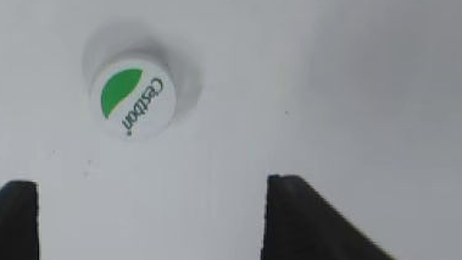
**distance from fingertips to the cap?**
approximately 8 cm

